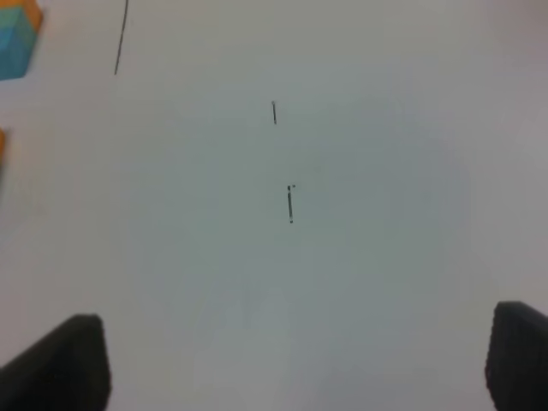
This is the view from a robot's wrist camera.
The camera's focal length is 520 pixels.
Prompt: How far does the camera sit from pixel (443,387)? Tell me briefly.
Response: The estimated depth of pixel (443,387) from the camera is 32.5 centimetres.

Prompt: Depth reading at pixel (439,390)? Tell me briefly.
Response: From where the picture was taken, pixel (439,390) is about 32.4 centimetres away.

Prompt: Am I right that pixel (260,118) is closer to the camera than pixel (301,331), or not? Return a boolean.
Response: False

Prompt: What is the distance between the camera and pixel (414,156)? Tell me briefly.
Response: Pixel (414,156) lies at roughly 43.6 centimetres from the camera.

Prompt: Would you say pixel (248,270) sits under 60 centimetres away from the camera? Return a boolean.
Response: True

